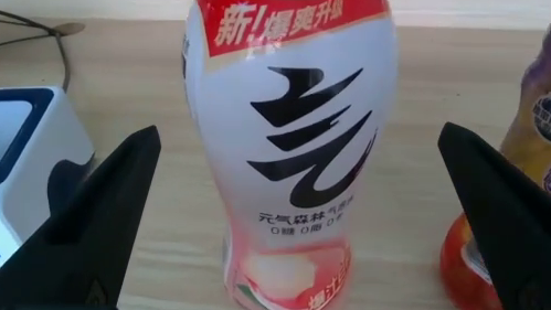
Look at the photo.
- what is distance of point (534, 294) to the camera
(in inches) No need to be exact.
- Roughly 3 in from the viewpoint.
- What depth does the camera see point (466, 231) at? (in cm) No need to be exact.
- 19 cm from the camera.
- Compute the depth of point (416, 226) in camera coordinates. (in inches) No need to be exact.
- Close to 10 in.
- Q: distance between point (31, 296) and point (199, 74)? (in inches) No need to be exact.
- Roughly 2 in in a straight line.
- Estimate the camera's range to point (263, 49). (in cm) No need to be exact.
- Approximately 8 cm.
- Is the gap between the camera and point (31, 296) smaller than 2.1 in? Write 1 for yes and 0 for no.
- 0
